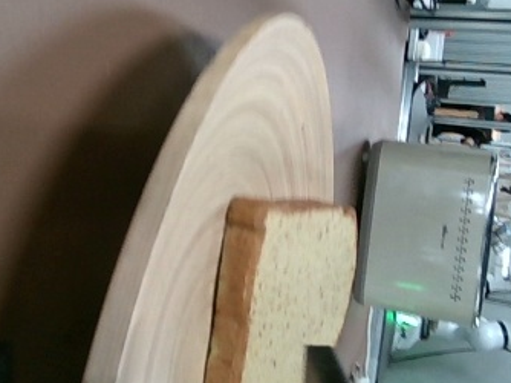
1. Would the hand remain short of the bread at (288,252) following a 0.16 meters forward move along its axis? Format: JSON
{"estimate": false}
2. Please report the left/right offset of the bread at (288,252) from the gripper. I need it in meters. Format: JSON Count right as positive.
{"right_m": 0.054}
